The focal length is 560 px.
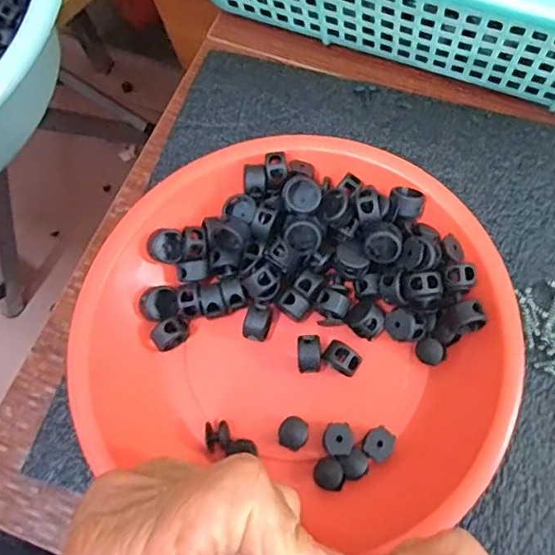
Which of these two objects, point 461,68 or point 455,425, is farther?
point 461,68

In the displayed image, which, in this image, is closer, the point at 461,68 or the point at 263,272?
the point at 263,272

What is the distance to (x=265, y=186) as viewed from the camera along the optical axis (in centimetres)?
27.2

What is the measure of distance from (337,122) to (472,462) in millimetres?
191

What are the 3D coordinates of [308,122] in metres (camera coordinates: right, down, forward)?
(0.018, -0.089, 0.315)

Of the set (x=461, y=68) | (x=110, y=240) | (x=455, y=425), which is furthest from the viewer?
(x=461, y=68)

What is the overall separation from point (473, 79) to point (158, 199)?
189 mm

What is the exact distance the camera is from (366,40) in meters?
0.314

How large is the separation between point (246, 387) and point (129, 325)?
0.063 metres

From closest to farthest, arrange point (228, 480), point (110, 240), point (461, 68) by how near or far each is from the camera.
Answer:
point (228, 480) < point (110, 240) < point (461, 68)

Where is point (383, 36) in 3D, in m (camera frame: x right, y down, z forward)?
(0.060, -0.135, 0.301)

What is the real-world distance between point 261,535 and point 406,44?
25.8 centimetres

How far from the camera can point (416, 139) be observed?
305 millimetres

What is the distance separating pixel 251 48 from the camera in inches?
13.46

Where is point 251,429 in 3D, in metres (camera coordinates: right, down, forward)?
(-0.011, 0.069, 0.261)

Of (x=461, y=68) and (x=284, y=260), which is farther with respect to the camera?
(x=461, y=68)

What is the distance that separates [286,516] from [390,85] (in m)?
0.248

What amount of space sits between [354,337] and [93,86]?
0.932 meters

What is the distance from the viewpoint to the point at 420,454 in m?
0.246

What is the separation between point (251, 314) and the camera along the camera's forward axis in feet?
0.862

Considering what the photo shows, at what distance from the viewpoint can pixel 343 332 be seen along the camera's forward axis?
10.80 inches

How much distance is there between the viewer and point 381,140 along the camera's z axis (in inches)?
12.06

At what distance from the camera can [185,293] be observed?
26.7 centimetres
